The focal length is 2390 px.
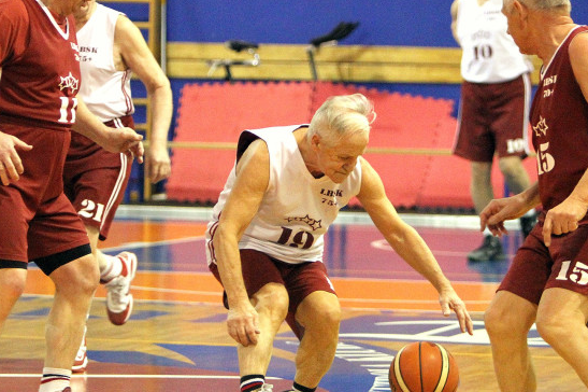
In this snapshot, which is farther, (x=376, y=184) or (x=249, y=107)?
(x=249, y=107)

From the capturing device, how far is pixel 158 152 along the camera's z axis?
962 centimetres

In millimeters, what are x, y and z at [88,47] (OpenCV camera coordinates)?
(-922, -663, 10707)

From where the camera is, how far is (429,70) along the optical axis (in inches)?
1037

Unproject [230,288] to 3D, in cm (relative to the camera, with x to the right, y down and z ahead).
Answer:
(-20, 29, 758)

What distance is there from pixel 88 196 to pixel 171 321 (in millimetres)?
2482

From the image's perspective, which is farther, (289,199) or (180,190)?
(180,190)

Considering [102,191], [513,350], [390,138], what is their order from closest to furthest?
[513,350]
[102,191]
[390,138]

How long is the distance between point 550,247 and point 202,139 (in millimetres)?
19989

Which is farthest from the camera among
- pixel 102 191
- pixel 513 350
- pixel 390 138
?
pixel 390 138

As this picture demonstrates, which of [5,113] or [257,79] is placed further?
[257,79]

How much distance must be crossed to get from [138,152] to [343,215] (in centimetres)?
1659

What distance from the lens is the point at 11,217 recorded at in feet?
25.8

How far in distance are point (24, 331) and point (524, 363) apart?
5.35m

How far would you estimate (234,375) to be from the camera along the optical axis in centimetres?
1006

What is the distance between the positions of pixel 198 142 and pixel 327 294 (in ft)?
61.3

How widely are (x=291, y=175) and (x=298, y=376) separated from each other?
727 mm

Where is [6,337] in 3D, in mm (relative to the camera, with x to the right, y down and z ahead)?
(-1408, 694, 11697)

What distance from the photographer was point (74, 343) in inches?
325

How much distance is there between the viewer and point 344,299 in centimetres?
1455

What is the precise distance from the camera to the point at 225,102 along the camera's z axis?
27105 millimetres

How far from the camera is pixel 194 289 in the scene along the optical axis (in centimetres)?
1521

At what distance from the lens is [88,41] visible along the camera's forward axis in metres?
10.7
